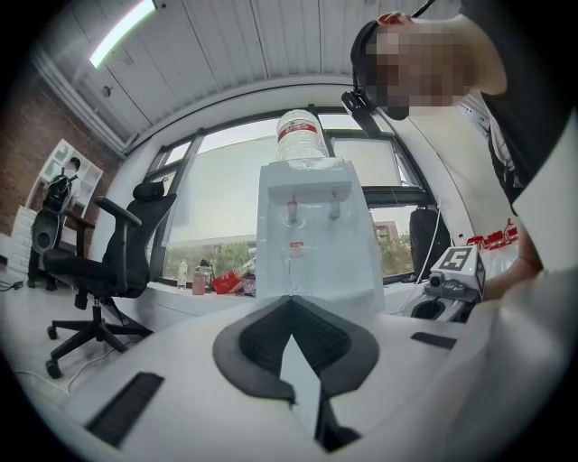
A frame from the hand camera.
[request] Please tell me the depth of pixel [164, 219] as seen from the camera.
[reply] 1124 mm
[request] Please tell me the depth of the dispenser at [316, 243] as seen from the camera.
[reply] 346 mm
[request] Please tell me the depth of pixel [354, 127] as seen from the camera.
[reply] 1383 mm
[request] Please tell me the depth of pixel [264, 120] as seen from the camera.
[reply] 1562 mm
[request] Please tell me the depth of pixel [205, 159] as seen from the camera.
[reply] 1427 mm
